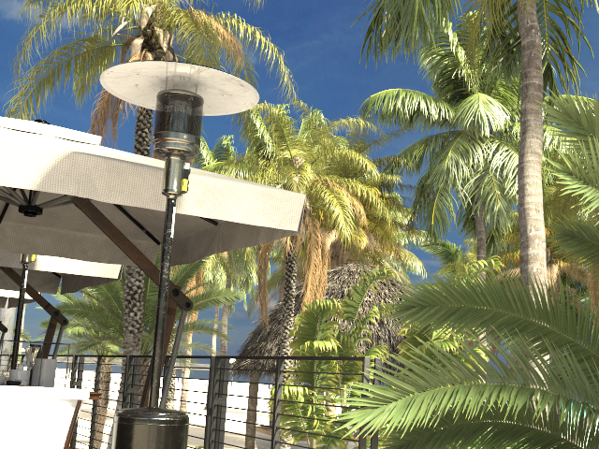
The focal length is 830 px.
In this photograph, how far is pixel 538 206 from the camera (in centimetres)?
1152

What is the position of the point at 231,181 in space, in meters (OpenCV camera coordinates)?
(-0.35, -0.22, 4.36)

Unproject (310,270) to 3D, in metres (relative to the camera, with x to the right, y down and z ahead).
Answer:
(0.28, 1.17, 20.87)

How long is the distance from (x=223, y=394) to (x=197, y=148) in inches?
71.1

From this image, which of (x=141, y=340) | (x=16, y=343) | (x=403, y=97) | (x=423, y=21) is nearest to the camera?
(x=16, y=343)

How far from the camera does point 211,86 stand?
381cm

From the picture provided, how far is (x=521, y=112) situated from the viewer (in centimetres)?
1209

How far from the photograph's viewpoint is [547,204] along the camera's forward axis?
20.3m

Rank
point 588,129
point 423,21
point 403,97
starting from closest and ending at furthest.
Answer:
point 588,129, point 423,21, point 403,97

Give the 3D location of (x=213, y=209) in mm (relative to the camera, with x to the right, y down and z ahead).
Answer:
(-433, -78, 4274)

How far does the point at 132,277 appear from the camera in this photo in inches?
733

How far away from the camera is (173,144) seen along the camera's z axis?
3647mm

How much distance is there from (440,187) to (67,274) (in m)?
20.6

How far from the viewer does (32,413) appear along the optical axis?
3.77 metres

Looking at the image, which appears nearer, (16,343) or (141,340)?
(16,343)

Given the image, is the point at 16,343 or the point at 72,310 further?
the point at 72,310

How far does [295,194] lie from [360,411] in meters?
1.41

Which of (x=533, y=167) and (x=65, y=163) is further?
(x=533, y=167)

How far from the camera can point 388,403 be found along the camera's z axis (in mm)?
3560

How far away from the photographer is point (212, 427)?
501 centimetres

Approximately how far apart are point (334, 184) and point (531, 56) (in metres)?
9.81

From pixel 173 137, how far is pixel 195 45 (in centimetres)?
1409

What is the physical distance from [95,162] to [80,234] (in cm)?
244
